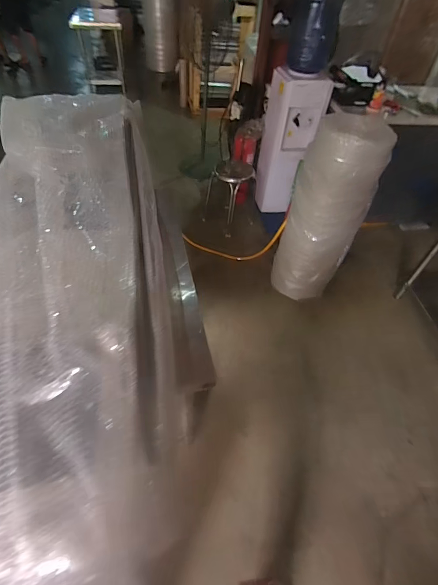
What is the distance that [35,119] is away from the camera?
1152mm

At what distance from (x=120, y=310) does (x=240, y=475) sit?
1.094 m

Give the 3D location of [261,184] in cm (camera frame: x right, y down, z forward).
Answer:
(36.3, -93.3, 273.9)

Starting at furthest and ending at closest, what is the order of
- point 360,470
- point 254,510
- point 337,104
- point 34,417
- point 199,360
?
point 337,104, point 360,470, point 254,510, point 199,360, point 34,417

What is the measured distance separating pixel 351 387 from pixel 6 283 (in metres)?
1.646

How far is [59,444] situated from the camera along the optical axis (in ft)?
1.378

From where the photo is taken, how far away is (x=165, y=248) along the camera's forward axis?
1212 mm

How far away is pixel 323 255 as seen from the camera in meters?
1.875

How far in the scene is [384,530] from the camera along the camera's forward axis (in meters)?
1.285

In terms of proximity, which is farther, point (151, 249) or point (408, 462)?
point (408, 462)

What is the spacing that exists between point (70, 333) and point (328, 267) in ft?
5.707

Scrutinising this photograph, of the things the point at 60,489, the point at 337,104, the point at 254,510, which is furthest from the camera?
the point at 337,104

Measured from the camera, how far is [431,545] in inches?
49.08

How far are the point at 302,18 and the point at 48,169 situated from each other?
224.8 cm

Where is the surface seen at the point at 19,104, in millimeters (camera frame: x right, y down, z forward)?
(-777, -730, 1199)

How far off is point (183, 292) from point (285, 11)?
2.328 m

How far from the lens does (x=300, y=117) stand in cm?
227.8

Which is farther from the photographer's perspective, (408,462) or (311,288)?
(311,288)

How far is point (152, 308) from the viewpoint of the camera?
2.160 ft

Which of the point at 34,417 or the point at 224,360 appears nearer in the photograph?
the point at 34,417

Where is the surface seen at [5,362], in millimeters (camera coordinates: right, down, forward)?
(-334, 109, 471)

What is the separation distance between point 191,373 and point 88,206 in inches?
20.49

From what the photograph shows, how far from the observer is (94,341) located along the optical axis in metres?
0.517
